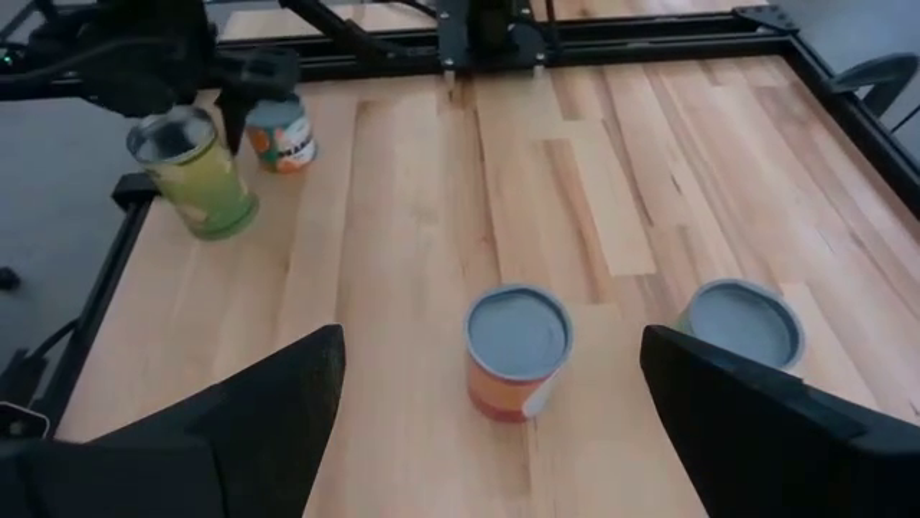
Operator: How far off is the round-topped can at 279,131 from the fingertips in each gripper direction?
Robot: Getting the fingertips onto the round-topped can at 279,131 requires moving 18.3 cm left, 1.7 cm up and 36.6 cm forward.
